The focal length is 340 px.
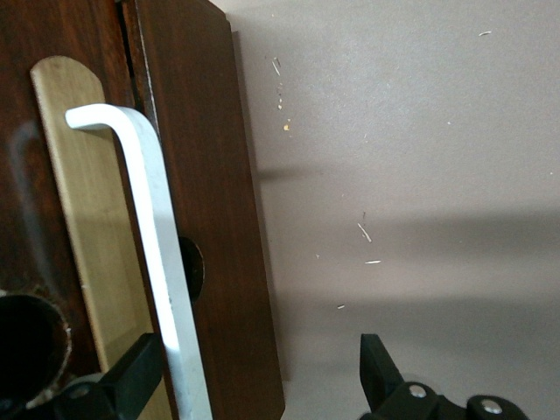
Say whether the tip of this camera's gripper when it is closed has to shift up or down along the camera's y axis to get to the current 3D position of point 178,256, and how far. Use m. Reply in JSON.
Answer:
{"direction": "up", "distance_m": 0.045}

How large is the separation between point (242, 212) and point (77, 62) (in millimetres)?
140

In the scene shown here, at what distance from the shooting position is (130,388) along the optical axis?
12.1 centimetres

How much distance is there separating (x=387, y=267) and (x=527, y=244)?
0.09m

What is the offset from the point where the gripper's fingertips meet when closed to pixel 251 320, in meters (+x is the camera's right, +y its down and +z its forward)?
(-0.013, 0.017, 0.088)

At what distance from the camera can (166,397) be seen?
0.16 meters

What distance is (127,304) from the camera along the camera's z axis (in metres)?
0.15

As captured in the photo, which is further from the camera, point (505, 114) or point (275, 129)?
point (275, 129)

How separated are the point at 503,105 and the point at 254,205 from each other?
0.600 feet

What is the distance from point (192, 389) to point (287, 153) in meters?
0.18

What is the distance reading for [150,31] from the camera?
169 millimetres

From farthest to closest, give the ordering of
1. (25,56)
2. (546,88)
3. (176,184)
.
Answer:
(546,88) → (176,184) → (25,56)

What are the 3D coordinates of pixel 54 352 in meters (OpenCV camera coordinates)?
(-0.083, 0.050, 0.122)

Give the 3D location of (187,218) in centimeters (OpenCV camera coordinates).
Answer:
(-5.2, 0.2, 18.6)

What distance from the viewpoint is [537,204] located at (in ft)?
0.70

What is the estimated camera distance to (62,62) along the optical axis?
0.425ft

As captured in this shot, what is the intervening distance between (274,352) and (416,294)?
127mm

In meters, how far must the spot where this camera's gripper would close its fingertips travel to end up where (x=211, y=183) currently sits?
0.10

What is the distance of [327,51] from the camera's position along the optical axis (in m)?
0.24

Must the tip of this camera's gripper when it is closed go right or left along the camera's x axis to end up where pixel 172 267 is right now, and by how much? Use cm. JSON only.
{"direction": "left", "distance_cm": 3.2}

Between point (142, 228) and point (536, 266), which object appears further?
point (536, 266)

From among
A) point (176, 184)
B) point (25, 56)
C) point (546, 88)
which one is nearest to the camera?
point (25, 56)

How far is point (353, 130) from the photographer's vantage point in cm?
24.5

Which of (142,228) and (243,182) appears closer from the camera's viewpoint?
(142,228)

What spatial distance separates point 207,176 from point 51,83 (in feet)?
0.32

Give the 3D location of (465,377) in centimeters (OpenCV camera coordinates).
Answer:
(13.6, 12.2, 25.1)

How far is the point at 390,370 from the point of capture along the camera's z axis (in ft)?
0.38
